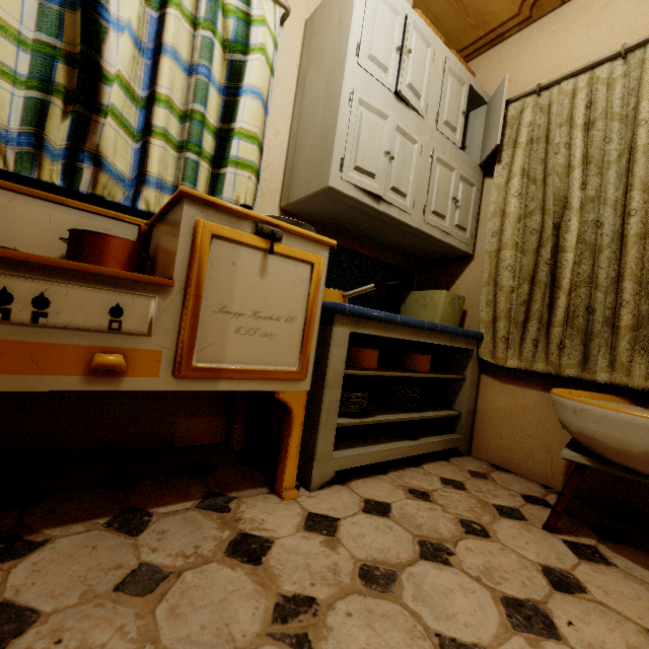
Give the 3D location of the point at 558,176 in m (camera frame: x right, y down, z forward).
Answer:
(1.30, -0.82, 1.81)

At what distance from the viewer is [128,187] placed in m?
1.42

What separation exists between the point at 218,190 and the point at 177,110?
1.24 ft

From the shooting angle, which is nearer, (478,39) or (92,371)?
(92,371)

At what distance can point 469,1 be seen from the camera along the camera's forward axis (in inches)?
82.8

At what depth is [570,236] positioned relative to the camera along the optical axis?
172cm

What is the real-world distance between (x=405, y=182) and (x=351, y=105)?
48 cm

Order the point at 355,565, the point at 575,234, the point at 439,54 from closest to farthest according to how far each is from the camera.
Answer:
the point at 355,565
the point at 575,234
the point at 439,54

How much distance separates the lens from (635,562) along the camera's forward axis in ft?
3.92

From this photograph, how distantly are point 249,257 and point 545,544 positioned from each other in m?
1.53

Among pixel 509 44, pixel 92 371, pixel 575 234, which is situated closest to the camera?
pixel 92 371

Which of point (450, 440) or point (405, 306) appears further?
point (405, 306)

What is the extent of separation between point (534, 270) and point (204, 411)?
2048mm

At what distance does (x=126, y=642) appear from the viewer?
0.66m

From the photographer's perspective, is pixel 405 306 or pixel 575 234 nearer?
pixel 575 234

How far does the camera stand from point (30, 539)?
90 cm

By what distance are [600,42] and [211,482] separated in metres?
3.11

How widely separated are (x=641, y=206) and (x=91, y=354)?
2.36 metres

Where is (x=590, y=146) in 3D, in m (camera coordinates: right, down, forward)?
(1.41, -0.94, 1.72)

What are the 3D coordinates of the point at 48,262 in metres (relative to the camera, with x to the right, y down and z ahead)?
(-0.68, -0.15, 0.80)

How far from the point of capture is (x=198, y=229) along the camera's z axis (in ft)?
3.31

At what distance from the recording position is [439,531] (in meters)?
1.22

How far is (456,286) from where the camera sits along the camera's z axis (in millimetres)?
2395
